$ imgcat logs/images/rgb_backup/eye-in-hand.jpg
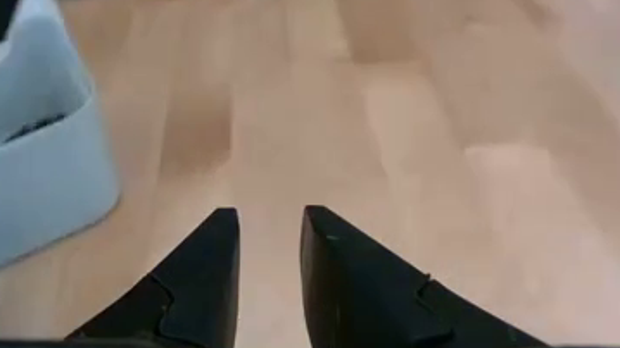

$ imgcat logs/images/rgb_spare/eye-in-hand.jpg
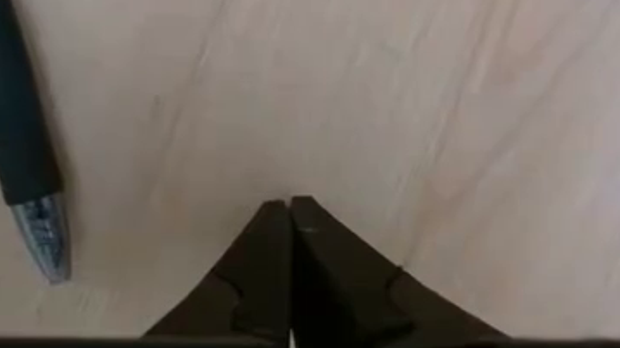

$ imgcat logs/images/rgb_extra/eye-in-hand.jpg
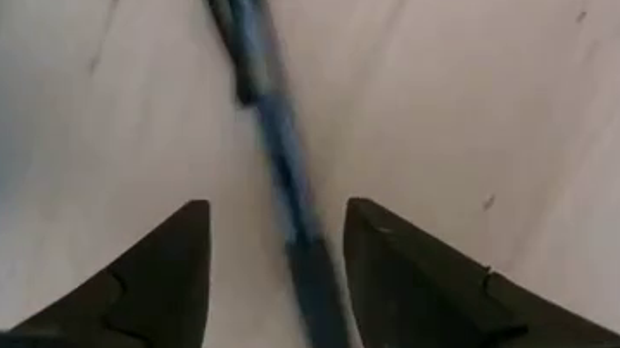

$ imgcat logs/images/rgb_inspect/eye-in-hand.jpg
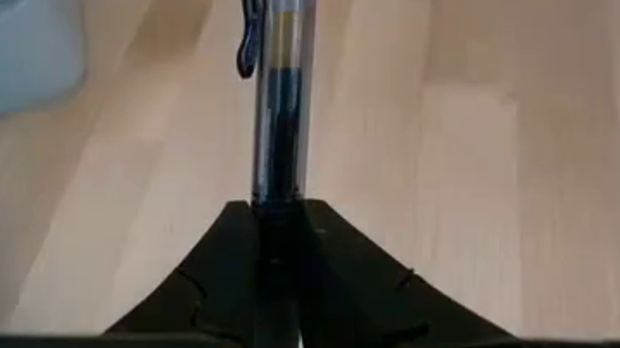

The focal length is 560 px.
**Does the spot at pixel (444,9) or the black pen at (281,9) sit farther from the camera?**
the spot at pixel (444,9)

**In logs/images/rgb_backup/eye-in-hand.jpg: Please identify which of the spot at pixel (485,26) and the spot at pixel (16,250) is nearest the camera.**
the spot at pixel (16,250)

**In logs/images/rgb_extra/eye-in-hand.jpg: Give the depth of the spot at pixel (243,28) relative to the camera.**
13.1 centimetres

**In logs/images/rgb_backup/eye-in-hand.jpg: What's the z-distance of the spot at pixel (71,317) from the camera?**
27.8 centimetres

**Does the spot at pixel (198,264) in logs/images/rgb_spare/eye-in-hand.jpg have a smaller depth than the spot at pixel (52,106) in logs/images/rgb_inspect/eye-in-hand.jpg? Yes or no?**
yes

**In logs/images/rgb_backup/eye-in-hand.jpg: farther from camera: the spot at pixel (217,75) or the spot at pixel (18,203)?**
the spot at pixel (217,75)

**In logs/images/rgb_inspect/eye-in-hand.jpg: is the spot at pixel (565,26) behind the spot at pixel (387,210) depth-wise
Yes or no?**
yes

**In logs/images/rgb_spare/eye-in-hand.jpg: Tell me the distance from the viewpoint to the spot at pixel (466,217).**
10.5 centimetres

